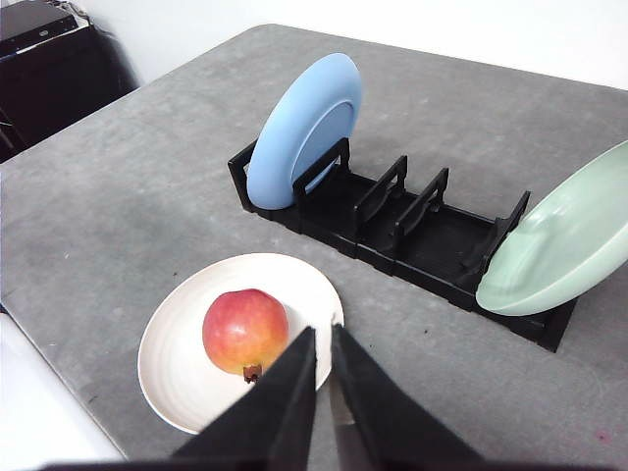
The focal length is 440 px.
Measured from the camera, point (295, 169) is 479 millimeters away.
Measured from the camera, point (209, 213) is 603 millimeters away.
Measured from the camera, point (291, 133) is 438 millimeters away.
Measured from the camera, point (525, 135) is 624 millimeters away.
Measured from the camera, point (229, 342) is 380 millimeters away.
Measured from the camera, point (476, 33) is 766 millimeters away.
